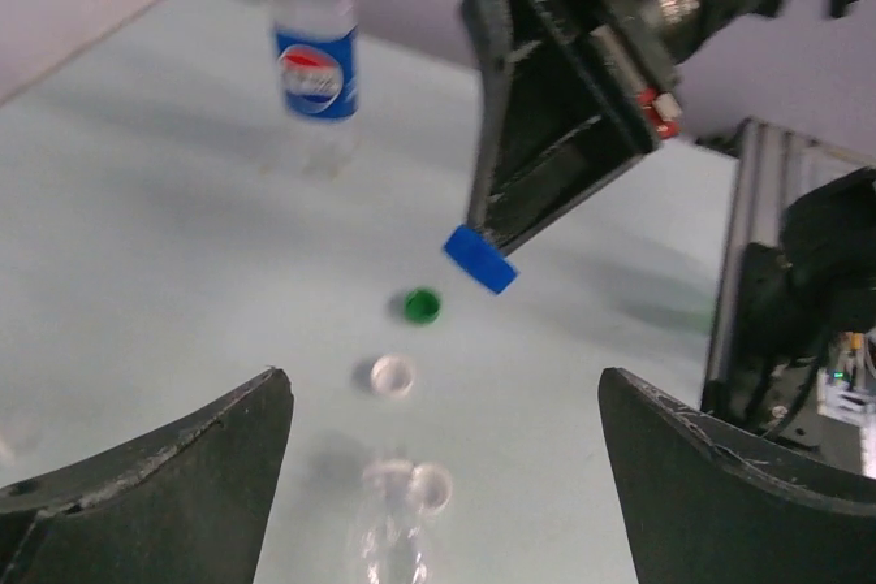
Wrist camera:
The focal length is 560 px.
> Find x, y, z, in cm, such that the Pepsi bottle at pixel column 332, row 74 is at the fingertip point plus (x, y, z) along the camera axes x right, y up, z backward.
(-9.1, 20.8, -29.6)
